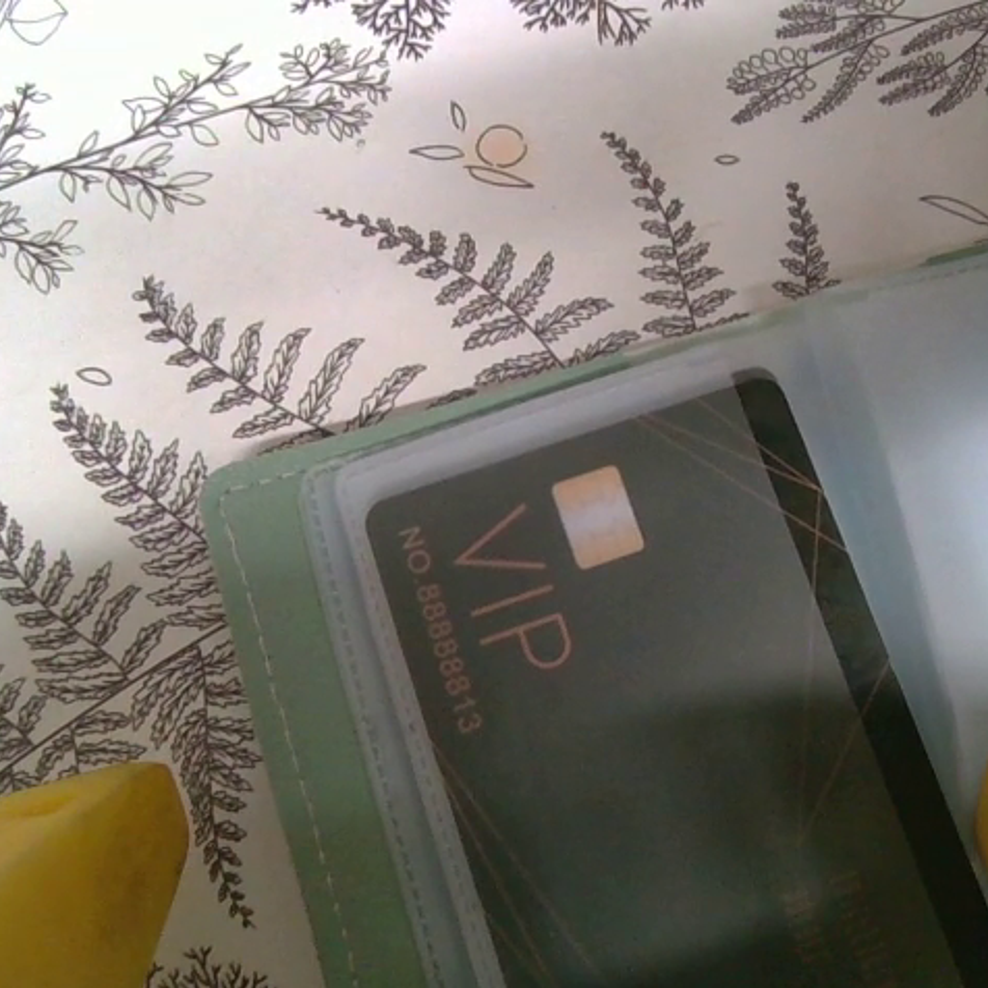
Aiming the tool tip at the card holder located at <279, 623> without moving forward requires 40 mm to the left and 11 mm up.
